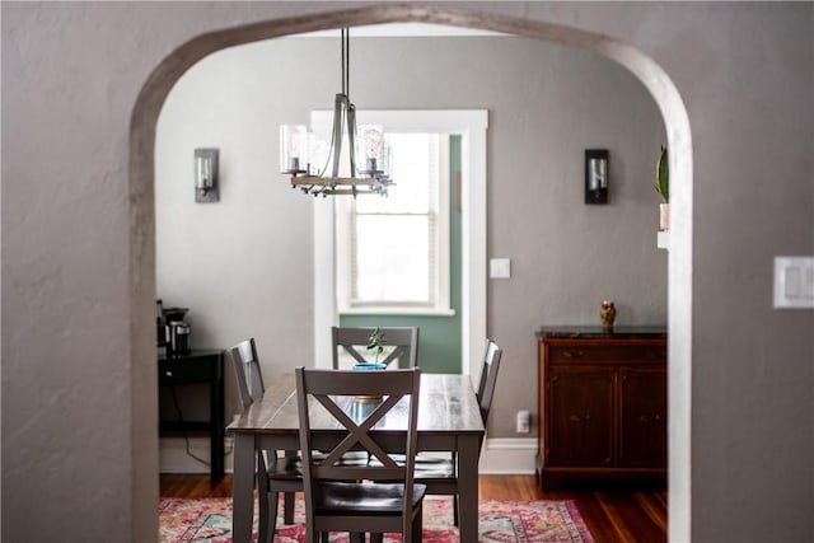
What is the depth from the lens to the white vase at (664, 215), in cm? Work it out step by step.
Edge pixels: (664, 203), (664, 231)
Actual span parallel to the image plane: about 11.8 cm
Span in pixels = 231 - 203 = 28 px
Focal length: about 890 px
Distance = focal length * actual span / span in pixels = 890 * 11.8 / 28 = 375.1 cm
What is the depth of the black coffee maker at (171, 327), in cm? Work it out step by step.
Edge pixels: (161, 299), (162, 354)
Actual span parallel to the image plane: about 31.5 cm
Span in pixels = sqrt((162 - 161)^2 + (354 - 299)^2) = 55 px
Distance = focal length * actual span / span in pixels = 890 * 31.5 / 55 = 509.7 cm
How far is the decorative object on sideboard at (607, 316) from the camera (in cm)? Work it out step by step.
Edge pixels: (609, 301), (606, 329)
Actual span parallel to the image plane: about 16.0 cm
Span in pixels = sqrt((609 - 606)^2 + (329 - 301)^2) = 28 px
Distance = focal length * actual span / span in pixels = 890 * 16.0 / 28 = 508.6 cm
